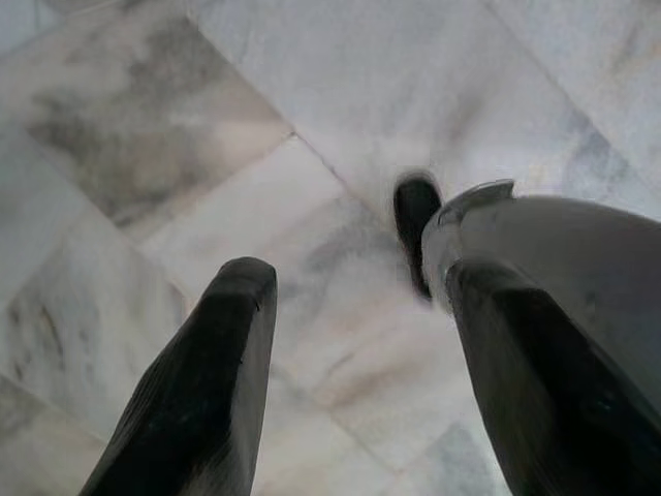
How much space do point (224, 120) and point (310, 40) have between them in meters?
0.166

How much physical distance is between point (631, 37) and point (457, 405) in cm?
57.8

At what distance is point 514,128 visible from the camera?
591mm

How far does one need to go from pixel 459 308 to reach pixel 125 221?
2.146ft

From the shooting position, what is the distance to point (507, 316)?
0.072 metres

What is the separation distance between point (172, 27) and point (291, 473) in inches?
28.04

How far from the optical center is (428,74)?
1.922 feet

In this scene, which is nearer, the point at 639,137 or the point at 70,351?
the point at 639,137

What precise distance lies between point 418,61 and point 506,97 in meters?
0.132

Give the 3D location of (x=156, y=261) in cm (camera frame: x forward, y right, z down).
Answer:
(65.4, -27.8, 2.4)

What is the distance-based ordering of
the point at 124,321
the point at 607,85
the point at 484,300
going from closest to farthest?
the point at 484,300, the point at 607,85, the point at 124,321

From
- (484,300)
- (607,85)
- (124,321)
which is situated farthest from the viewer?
(124,321)

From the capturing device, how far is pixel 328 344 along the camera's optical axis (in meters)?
0.656

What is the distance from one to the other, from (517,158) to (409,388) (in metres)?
0.379

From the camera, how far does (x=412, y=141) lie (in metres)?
0.600

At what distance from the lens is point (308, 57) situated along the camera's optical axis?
0.594 metres

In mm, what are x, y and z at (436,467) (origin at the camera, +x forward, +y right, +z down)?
(675, 163, 356)

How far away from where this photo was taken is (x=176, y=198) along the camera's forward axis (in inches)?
25.06

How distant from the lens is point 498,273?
0.086 m

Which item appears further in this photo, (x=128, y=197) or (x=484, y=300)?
(x=128, y=197)

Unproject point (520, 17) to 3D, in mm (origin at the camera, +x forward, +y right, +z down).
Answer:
(571, 251, -312)

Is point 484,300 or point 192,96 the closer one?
point 484,300

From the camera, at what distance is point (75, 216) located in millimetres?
651
